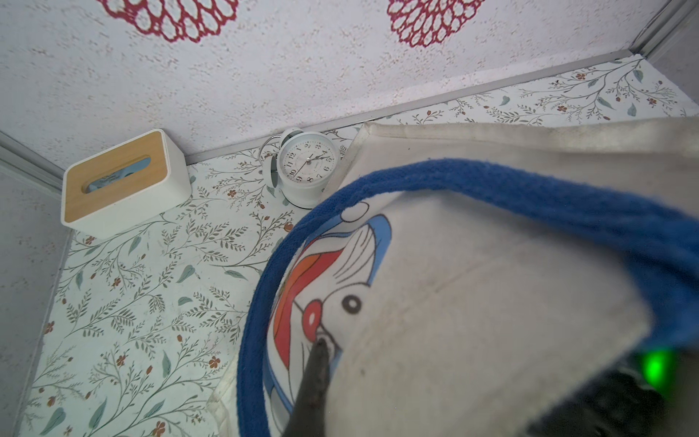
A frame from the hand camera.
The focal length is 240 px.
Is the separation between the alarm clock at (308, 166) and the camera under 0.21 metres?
No

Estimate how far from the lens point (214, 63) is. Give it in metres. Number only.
0.371

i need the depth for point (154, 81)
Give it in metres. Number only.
0.371

